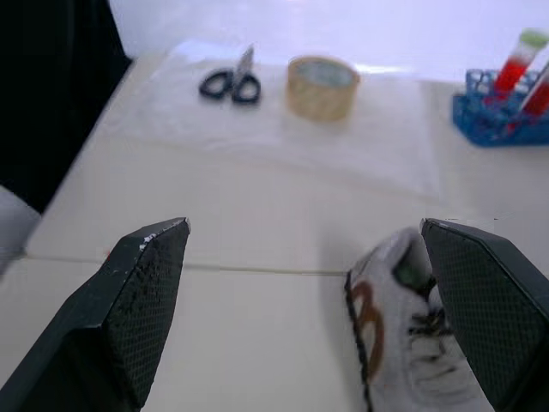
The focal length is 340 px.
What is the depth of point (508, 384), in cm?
6.4
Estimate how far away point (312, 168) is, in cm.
36.2
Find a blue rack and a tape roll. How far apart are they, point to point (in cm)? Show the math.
Blue rack: at (502, 124), depth ≈ 41.9 cm
Tape roll: at (322, 86), depth ≈ 40.3 cm
Difference in the image plane ≈ 23.3 cm
Depth difference = 41.9 − 40.3 = 1.6 cm
Straight-line distance = √(difference in the image plane² + depth difference²) = √(23.3² + 1.6²) = 23.4 cm
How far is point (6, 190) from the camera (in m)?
0.370
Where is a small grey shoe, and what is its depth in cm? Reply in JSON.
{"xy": [399, 326], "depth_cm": 20.1}
